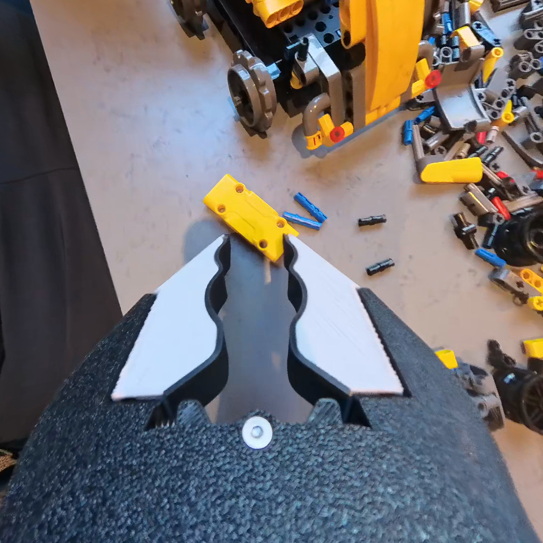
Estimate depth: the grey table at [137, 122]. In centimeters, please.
16.0 cm.

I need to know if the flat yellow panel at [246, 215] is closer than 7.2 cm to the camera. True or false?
False.

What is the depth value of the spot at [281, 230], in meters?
0.155 m.

